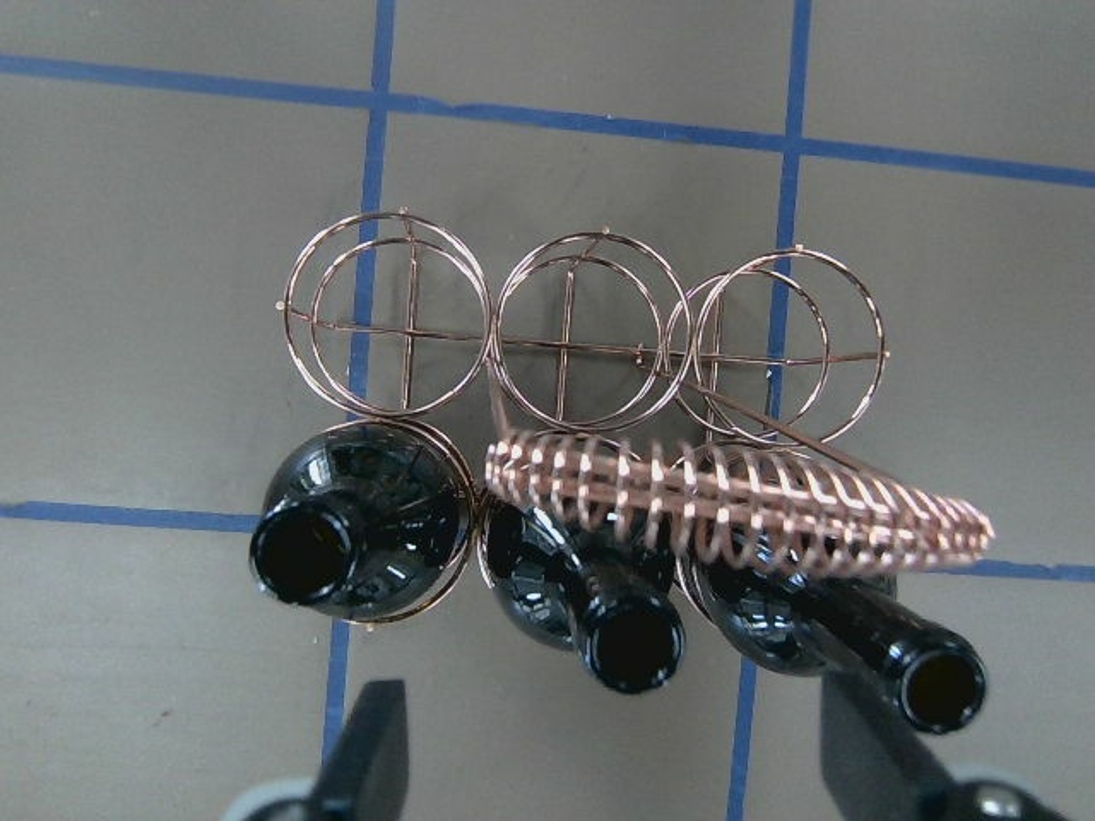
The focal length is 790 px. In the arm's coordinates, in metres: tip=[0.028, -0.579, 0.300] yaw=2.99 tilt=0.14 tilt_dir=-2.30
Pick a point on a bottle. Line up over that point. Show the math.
Bottle: pixel (325, 529)
Spot straight below the gripper: (585, 642)
Offset right in the image ≈ -0.064 m
Offset up in the image ≈ 0.032 m
Image right, in the arm's axes = (cos(yaw), sin(yaw)) = (cos(2.99), sin(2.99)) = (-0.989, 0.151)
Image up, in the arm's axes = (-sin(yaw), cos(yaw)) = (-0.151, -0.989)
Move = offset right × image right + offset up × image up = -0.064 × (-0.989, 0.151) + 0.032 × (-0.151, -0.989) = (0.058, -0.041) m
Target = tip + move = (0.028, -0.579) + (0.058, -0.041) = (0.086, -0.620) m
Length of the move = √(0.058² + (-0.041)²) = 0.071 m
Already lined up (within 0.02 m)? 0.071 ≥ 0.02, so no
